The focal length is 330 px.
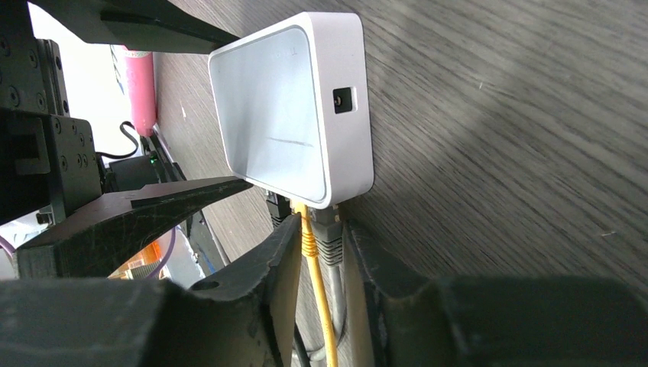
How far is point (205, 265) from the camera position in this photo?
16.78 inches

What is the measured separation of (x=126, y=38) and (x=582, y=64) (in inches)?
6.87

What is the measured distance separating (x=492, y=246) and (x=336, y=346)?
11.9 cm

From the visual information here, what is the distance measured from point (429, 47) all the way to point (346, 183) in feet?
0.17

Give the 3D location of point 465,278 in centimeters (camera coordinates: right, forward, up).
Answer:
(1.5, 3.4, -1.0)

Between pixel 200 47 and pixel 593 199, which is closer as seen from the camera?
pixel 593 199

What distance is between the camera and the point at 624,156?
6.8 cm

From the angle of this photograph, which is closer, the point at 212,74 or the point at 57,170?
the point at 57,170

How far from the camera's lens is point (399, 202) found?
12.4 centimetres

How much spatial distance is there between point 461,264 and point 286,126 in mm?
81

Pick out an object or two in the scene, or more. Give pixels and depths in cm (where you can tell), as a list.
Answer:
- grey plug (328, 238): 14.6 cm
- yellow plug (306, 230)

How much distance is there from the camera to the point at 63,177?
132 millimetres

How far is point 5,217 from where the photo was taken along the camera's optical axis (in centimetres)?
11.9

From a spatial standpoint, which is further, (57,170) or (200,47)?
(200,47)

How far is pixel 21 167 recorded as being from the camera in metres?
0.12

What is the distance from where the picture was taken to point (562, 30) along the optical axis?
7.1 cm

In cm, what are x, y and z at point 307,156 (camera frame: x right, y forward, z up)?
(-0.7, 12.3, 1.1)

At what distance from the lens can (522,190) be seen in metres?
0.09
